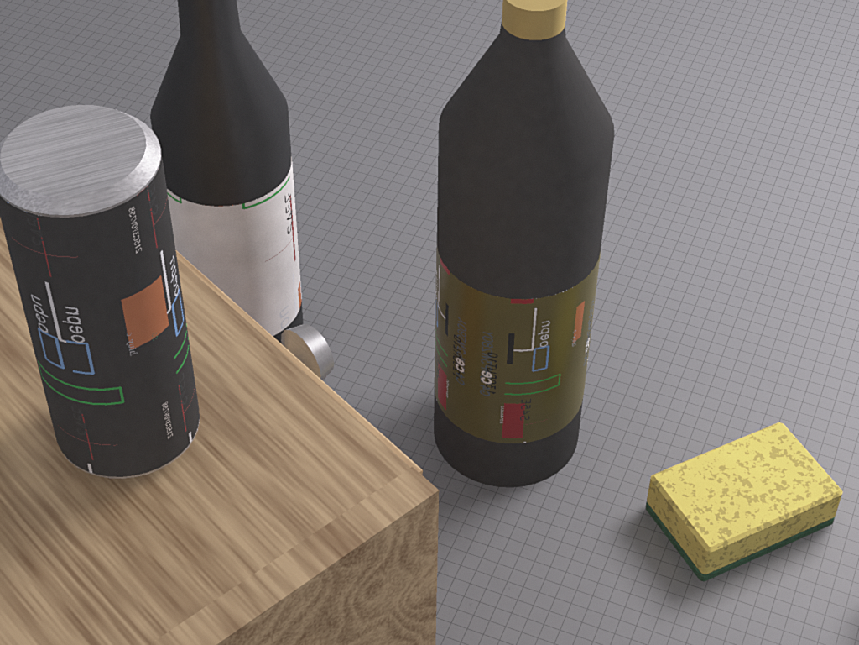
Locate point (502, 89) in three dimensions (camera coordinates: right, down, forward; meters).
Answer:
(0.034, -0.110, 0.731)

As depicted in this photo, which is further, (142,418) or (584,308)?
(584,308)

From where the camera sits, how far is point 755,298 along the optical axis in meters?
1.019

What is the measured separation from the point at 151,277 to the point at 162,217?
0.81 inches

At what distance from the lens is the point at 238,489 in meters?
0.557

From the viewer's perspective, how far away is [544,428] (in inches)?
34.43

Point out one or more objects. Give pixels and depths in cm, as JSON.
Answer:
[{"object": "bottle", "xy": [518, 251], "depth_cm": 77.2}]

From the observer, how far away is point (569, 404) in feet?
2.870

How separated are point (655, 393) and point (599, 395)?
3.5 cm

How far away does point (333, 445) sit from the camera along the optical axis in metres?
0.572

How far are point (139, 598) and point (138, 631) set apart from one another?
0.013 metres

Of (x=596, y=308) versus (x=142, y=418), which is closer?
(x=142, y=418)

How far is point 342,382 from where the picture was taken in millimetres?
963

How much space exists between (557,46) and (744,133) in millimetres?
453

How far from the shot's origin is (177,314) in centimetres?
52.4

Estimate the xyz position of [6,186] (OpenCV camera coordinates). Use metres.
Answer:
(-0.129, -0.042, 0.471)

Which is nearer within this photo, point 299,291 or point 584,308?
point 584,308

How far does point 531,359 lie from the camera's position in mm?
828
